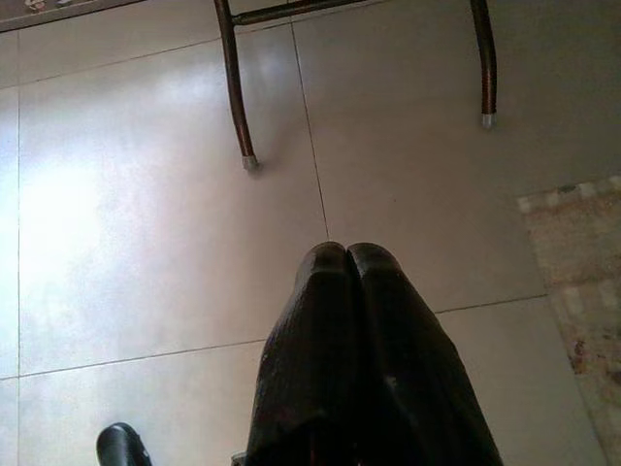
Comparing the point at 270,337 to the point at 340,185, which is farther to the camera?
the point at 340,185

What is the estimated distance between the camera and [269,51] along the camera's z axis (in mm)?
775

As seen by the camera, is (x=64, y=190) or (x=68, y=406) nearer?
(x=68, y=406)

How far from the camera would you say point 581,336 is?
0.628 meters

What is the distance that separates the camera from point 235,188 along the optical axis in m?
0.724

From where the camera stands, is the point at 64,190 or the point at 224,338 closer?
the point at 224,338

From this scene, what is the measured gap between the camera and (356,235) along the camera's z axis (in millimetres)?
685

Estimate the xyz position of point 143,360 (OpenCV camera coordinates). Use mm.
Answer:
(-289, 231, 678)

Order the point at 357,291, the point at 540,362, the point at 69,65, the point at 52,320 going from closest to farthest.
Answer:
1. the point at 357,291
2. the point at 540,362
3. the point at 52,320
4. the point at 69,65

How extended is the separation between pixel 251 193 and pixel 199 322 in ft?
0.806

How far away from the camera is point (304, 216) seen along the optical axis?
70.1cm

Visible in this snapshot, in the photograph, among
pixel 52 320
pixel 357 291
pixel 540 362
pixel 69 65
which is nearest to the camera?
pixel 357 291

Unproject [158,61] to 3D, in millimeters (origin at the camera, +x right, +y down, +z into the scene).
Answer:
(-310, -340, 802)

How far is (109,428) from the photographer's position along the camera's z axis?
0.652 metres

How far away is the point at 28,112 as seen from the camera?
813 mm

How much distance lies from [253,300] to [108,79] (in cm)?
55.3

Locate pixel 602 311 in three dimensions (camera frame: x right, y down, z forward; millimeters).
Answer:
(474, 136, 632)

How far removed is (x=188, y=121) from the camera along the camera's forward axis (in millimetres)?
764

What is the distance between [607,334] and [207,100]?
31.92 inches

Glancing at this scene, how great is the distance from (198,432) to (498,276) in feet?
1.843

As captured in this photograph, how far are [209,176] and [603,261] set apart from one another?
0.697 metres

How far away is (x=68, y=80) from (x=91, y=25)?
131 mm

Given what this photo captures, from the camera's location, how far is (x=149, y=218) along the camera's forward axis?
732 mm
